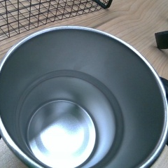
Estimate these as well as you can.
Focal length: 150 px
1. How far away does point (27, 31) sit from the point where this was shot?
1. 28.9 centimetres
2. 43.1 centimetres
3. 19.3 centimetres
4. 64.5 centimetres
3. 19.3 centimetres
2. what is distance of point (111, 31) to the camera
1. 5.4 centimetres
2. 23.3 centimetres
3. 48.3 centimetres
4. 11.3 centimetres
2. 23.3 centimetres
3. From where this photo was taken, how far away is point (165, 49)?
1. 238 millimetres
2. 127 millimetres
1. 238 millimetres
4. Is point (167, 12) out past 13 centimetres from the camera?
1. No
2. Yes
2. Yes
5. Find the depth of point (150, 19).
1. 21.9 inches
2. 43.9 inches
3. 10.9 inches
3. 10.9 inches
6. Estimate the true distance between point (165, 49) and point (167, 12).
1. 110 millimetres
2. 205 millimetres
1. 110 millimetres
